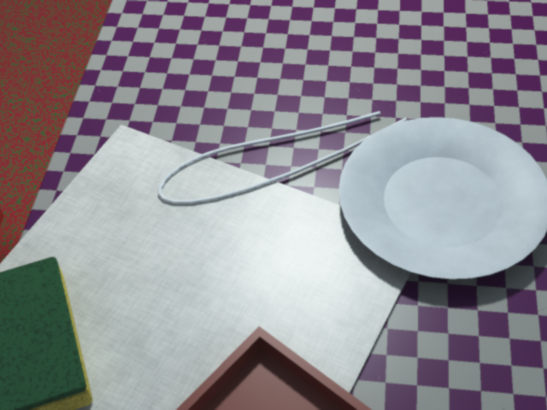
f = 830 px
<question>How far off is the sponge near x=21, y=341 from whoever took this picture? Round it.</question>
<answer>Looking through the camera, the sponge near x=21, y=341 is about 22 inches away.</answer>
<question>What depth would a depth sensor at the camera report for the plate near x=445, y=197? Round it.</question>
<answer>From where the picture was taken, the plate near x=445, y=197 is about 26 inches away.</answer>
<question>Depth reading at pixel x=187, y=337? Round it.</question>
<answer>The camera sees pixel x=187, y=337 at a depth of 23 inches.</answer>
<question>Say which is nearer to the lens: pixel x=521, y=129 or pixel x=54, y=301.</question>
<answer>Of pixel x=521, y=129 and pixel x=54, y=301, the camera is closer to pixel x=54, y=301.</answer>
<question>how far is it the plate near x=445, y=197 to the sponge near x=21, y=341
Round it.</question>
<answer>The estimated distance from the sponge near x=21, y=341 to the plate near x=445, y=197 is 13 inches.</answer>
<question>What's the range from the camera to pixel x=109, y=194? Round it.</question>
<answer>The range from the camera to pixel x=109, y=194 is 26 inches.</answer>
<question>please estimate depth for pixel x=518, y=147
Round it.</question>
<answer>Pixel x=518, y=147 lies at roughly 26 inches from the camera.</answer>
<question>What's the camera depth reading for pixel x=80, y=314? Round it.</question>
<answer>Looking through the camera, pixel x=80, y=314 is about 24 inches away.</answer>
